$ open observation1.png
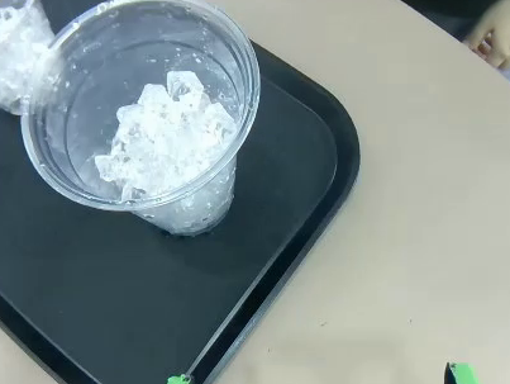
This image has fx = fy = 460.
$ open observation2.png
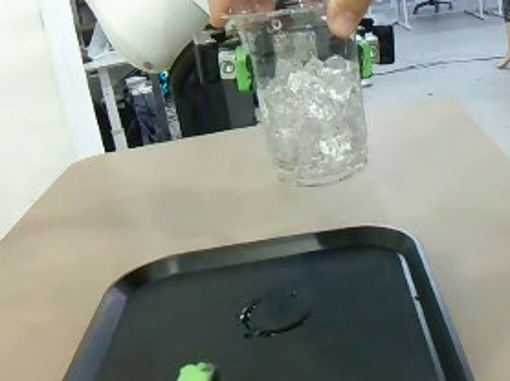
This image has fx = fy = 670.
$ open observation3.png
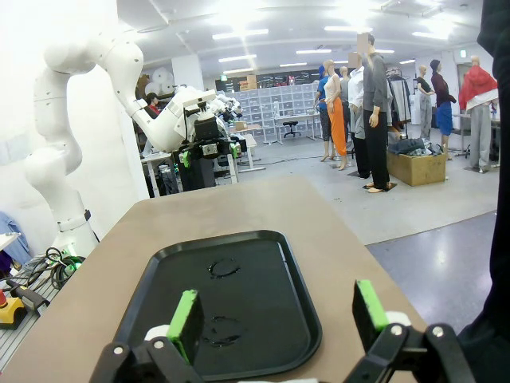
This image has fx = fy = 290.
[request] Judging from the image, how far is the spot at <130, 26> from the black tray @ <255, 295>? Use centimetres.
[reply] 442.5 centimeters
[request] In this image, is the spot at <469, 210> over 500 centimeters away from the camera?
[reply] no
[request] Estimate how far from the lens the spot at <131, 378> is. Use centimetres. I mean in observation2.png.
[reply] 43.2 centimeters
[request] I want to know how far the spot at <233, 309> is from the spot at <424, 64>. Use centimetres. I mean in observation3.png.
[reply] 765.5 centimeters
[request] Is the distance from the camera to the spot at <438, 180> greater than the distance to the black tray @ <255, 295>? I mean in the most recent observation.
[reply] yes
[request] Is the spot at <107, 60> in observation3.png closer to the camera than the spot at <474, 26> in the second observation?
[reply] yes
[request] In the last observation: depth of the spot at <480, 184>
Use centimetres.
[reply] 289.0 centimeters
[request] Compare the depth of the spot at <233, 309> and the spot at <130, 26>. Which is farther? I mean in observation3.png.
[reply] the spot at <130, 26>
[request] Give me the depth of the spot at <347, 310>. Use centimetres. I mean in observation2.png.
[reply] 45.0 centimeters
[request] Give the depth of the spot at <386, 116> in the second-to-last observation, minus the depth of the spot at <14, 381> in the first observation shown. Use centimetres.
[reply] 60.5 centimeters
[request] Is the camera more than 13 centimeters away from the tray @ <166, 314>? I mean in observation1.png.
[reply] yes
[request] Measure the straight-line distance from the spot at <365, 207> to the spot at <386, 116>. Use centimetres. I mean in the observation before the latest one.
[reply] 30.8 centimeters
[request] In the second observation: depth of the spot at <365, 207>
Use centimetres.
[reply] 60.6 centimeters
